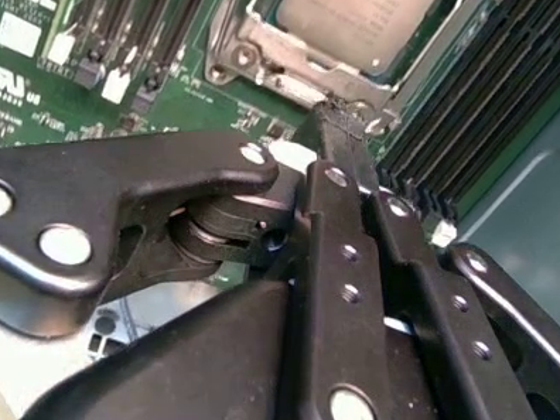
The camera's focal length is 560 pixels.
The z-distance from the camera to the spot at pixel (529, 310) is 11.2 cm.
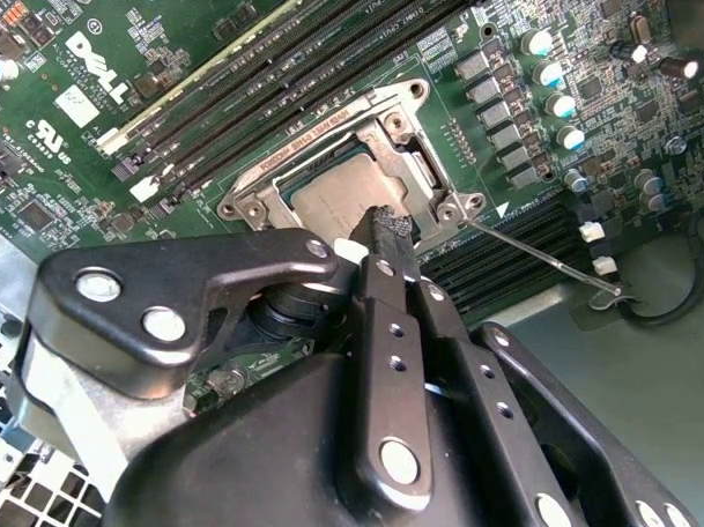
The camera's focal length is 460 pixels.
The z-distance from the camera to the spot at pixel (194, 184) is 19.0 cm.
